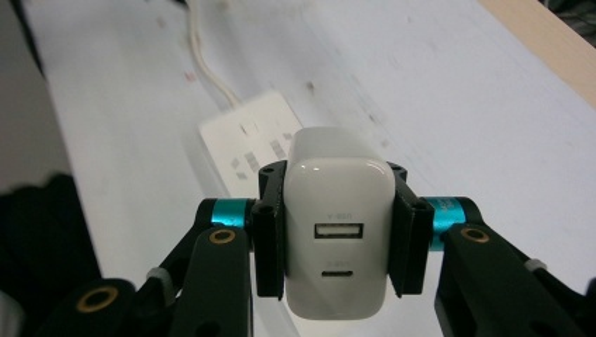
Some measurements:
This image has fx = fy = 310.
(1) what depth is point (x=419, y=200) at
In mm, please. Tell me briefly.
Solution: In camera coordinates, point (x=419, y=200) has a depth of 82 mm.
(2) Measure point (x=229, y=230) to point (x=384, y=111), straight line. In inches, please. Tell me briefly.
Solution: The distance of point (x=229, y=230) from point (x=384, y=111) is about 11.4 in.
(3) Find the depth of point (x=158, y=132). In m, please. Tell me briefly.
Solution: The z-distance from the camera to point (x=158, y=132) is 0.351 m.
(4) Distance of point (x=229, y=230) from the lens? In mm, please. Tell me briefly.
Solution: Point (x=229, y=230) has a depth from the camera of 73 mm.
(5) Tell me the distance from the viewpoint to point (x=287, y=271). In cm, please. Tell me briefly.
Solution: Point (x=287, y=271) lies at roughly 9.0 cm from the camera.
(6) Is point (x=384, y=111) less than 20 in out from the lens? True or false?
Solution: True.
